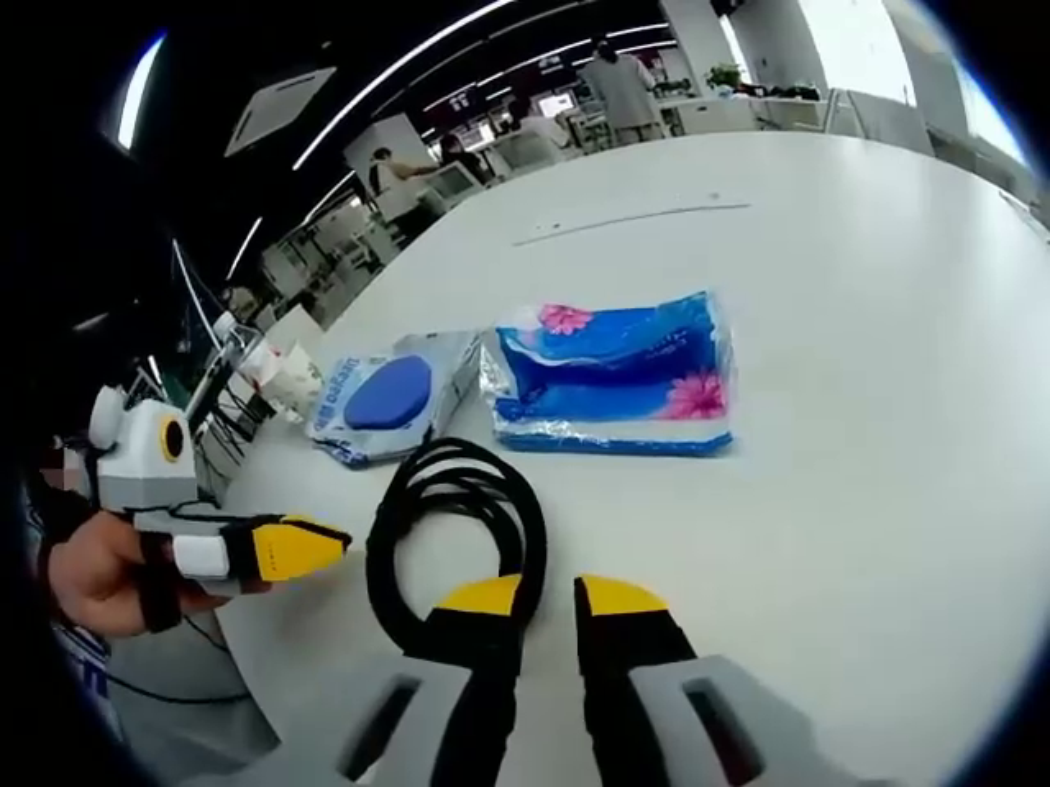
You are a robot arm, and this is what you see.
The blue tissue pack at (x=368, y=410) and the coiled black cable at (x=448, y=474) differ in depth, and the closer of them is the coiled black cable.
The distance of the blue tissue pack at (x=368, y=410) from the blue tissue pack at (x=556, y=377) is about 18 cm.
